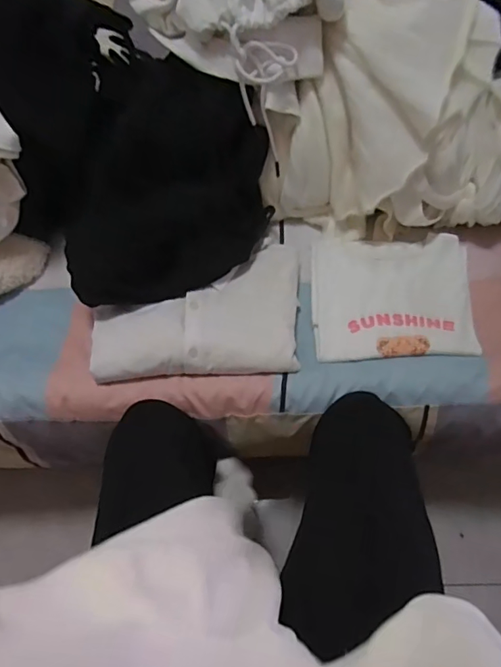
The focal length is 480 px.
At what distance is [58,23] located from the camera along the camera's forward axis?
2.334ft

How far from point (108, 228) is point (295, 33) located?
0.35 metres

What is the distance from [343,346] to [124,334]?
30.7cm

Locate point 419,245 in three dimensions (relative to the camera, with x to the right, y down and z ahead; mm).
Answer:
(278, -141, 796)

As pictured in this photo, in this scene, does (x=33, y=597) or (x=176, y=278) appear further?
(x=176, y=278)

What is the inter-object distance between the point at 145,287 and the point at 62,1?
1.232 feet

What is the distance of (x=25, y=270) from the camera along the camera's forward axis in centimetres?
80.1

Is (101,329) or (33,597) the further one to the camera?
(101,329)

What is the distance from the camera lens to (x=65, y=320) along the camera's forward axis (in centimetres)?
78.2

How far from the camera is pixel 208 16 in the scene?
66.0 centimetres

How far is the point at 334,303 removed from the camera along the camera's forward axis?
74.7 cm

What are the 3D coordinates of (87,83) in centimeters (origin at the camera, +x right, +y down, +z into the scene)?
(-22.3, -34.0, 74.2)

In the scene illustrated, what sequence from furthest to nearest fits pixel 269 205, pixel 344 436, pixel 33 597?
pixel 269 205
pixel 344 436
pixel 33 597

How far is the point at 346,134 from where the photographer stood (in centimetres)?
73.9

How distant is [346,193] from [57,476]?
80.1 centimetres

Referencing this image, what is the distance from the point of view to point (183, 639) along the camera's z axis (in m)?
0.35

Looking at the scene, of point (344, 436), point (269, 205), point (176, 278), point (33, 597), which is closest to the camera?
point (33, 597)

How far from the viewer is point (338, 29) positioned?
674 mm

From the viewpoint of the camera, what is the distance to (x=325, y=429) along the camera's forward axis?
0.65m

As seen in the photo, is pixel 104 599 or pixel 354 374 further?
pixel 354 374

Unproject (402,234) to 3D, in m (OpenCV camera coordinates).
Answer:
(0.259, -0.165, 0.828)

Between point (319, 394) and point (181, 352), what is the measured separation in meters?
0.20

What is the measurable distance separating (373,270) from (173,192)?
31.7 centimetres
